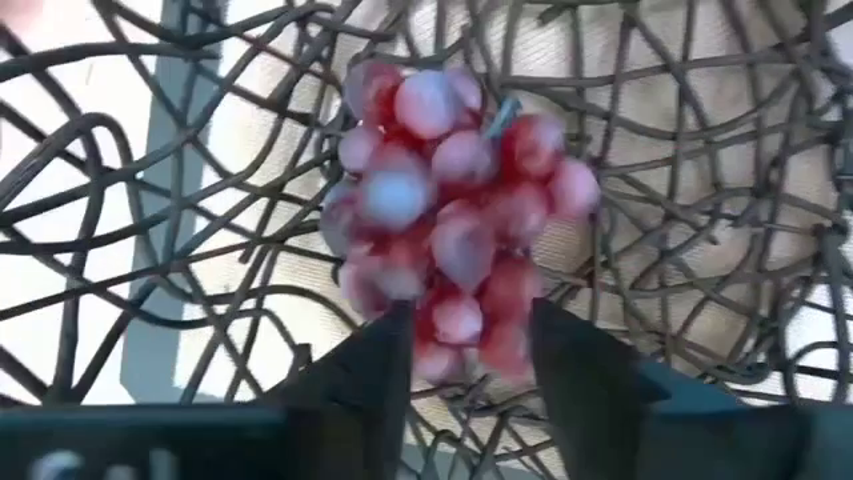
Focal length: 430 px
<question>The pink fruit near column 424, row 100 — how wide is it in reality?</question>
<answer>It measures about 1.8 centimetres.</answer>
